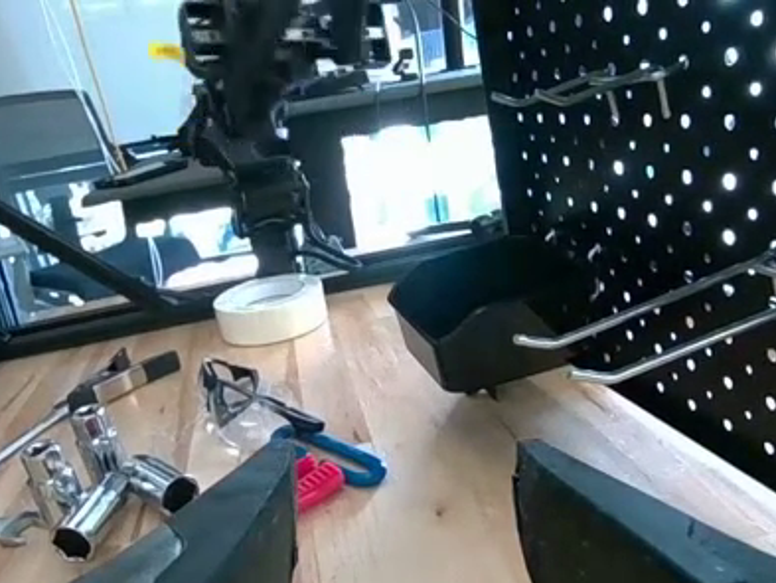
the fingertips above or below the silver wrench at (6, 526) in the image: above
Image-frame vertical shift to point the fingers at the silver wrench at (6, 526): down
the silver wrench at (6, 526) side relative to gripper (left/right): left
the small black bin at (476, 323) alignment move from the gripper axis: right by 7.0 cm, down by 6.6 cm
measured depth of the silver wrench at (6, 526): 41.2 cm
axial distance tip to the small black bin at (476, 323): 29.6 cm
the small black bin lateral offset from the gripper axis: right by 7.0 cm
